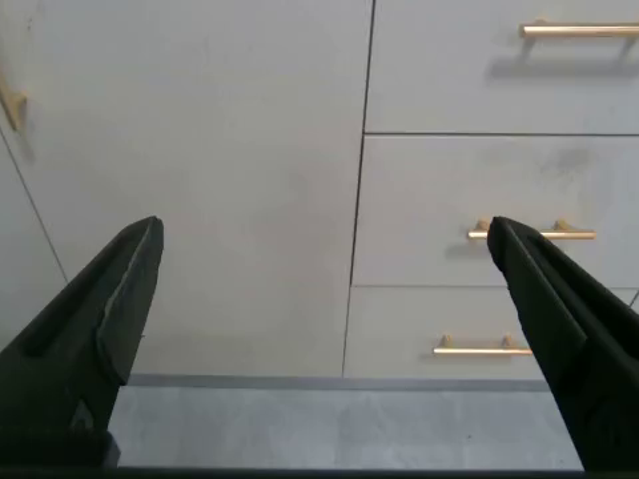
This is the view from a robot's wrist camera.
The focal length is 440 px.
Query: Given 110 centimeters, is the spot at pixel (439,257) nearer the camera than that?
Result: yep
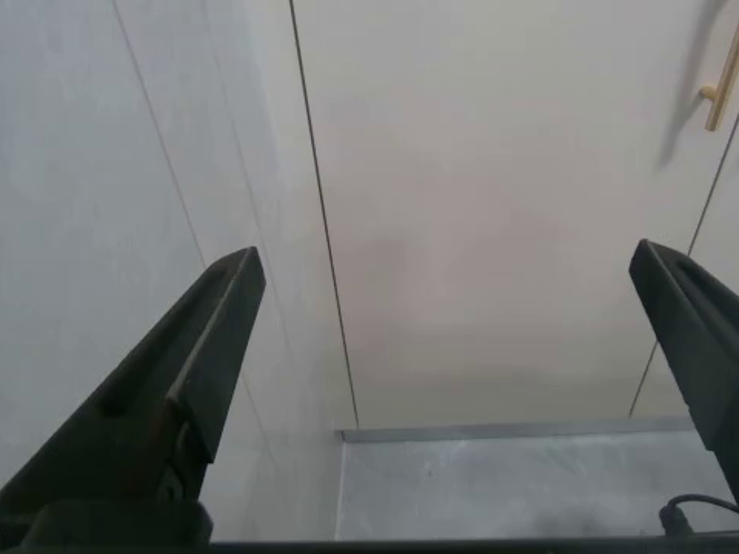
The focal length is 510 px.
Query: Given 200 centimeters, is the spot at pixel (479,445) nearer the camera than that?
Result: yep
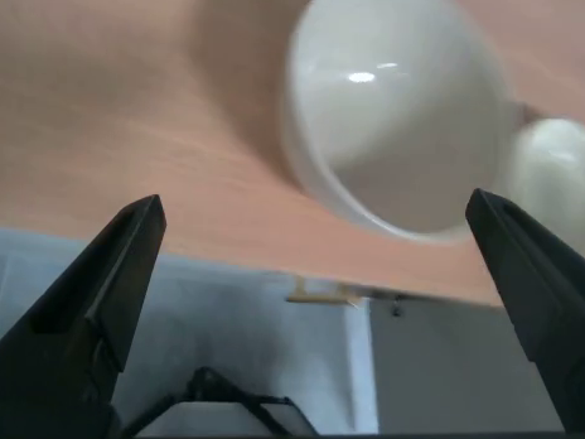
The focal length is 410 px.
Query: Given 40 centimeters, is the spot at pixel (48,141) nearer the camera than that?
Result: yep
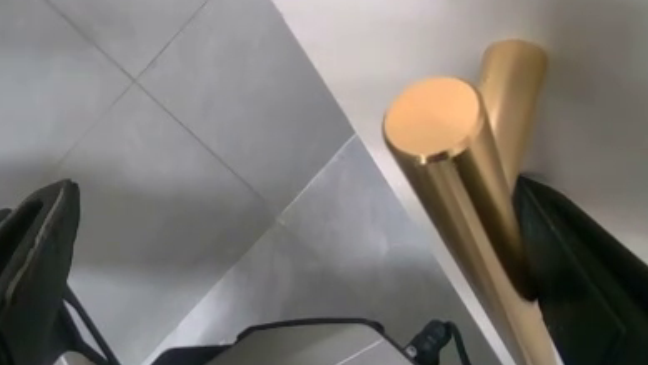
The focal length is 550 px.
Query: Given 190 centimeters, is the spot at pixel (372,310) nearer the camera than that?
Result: yep
